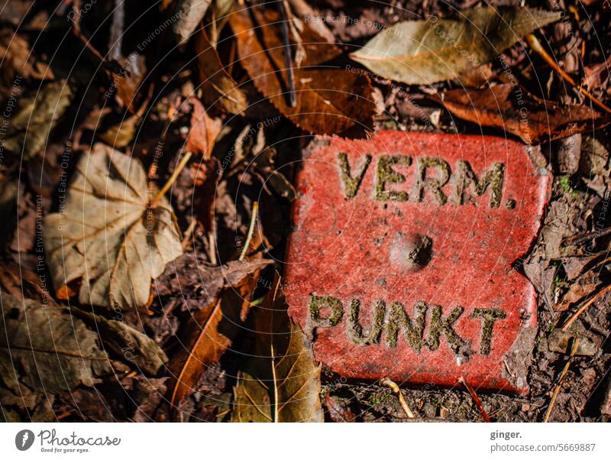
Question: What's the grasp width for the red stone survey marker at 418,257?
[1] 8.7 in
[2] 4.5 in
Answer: [2] 4.5 in

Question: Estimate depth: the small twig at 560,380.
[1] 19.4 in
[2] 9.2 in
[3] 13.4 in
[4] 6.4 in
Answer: [2] 9.2 in

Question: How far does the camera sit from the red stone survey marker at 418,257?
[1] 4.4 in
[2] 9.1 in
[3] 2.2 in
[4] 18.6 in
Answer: [2] 9.1 in

